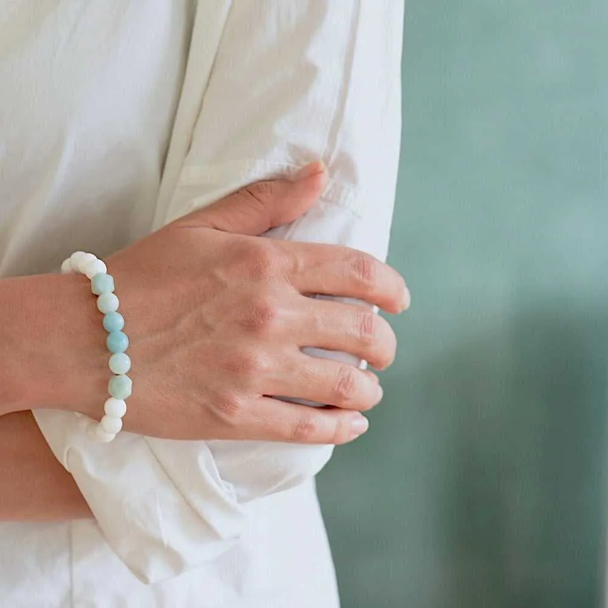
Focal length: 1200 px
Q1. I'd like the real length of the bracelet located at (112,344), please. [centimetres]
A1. ~6.8 centimeters

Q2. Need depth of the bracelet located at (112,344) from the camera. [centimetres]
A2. ~43.7 centimeters

